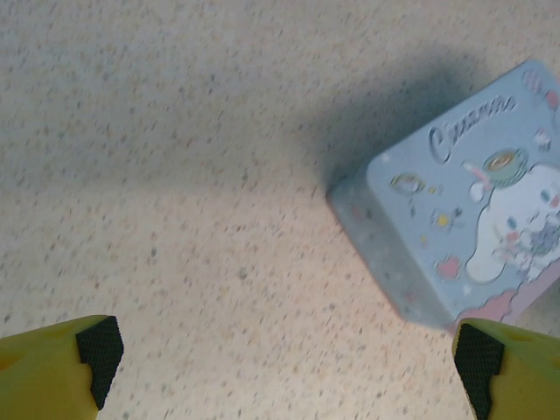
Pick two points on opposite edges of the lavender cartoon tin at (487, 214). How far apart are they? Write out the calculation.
Real size ≈ 12.6 cm
Edges: (429, 123), (538, 294)
Size in the image = sqrt((538 - 429)^2 + (294 - 123)^2) = 203 px
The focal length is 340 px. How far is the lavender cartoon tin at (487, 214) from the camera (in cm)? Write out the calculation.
Depth = focal length * real size / size in the image = 340 * 12.6 / 203 = 21.1 cm
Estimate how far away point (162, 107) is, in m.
0.256
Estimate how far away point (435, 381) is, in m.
0.264
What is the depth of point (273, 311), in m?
0.248
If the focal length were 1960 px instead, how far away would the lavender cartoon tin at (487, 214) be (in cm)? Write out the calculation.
Depth = focal length * real size / size in the image = 1960 * 12.6 / 203 = 121.7 cm
